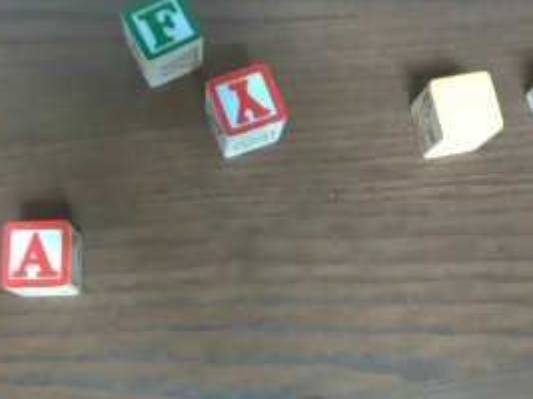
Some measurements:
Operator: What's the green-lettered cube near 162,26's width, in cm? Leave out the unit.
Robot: 3.4
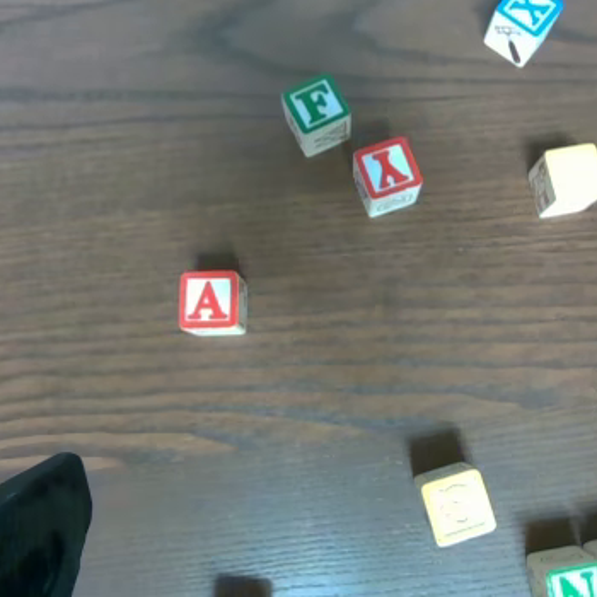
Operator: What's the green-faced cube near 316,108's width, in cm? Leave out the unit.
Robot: 3.4
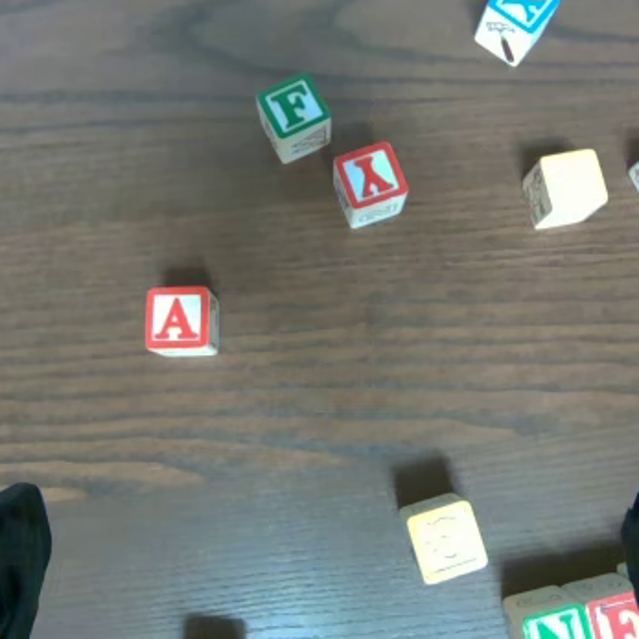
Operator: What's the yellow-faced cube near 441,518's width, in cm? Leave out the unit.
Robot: 3.0
